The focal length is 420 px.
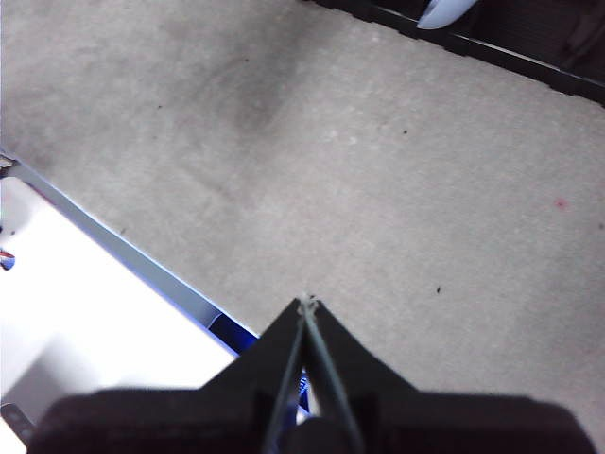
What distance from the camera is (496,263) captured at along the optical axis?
1.265 ft

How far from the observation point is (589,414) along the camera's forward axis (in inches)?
13.30

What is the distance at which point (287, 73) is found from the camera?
0.50 m

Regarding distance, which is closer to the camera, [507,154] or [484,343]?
[484,343]

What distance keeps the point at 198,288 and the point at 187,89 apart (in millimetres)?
247

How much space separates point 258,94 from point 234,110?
1.31 inches

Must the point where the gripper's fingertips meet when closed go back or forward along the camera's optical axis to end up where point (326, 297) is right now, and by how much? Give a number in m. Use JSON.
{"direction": "forward", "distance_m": 0.280}

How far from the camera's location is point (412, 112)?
447 millimetres

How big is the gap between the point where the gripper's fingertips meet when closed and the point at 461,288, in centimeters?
28.9

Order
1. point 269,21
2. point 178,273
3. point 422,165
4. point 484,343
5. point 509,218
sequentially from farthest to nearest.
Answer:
point 269,21
point 178,273
point 422,165
point 509,218
point 484,343

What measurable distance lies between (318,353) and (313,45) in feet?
1.53

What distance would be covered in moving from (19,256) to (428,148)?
19.09 inches

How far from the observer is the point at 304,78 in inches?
19.26

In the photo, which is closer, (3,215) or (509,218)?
(509,218)

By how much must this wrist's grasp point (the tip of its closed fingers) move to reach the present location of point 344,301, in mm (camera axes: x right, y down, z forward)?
(33, 47, 275)

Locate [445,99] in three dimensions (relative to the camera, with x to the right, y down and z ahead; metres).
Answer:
(0.140, -0.130, 0.442)

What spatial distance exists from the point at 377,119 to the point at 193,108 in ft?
0.73

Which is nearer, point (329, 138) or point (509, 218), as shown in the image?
point (509, 218)

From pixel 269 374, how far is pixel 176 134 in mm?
471

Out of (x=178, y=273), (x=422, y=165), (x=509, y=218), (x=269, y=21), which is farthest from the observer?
(x=269, y=21)

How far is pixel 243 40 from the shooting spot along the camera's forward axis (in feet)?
1.72

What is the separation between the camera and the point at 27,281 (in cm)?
49.5

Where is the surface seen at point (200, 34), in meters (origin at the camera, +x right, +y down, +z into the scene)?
(-0.139, -0.243, 0.544)

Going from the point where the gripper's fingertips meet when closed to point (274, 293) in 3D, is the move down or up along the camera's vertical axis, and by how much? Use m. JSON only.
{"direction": "down", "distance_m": 0.042}

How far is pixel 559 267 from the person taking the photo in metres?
0.37

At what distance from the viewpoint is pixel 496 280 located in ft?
1.25

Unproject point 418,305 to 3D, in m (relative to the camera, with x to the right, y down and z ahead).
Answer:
(0.099, 0.073, 0.392)
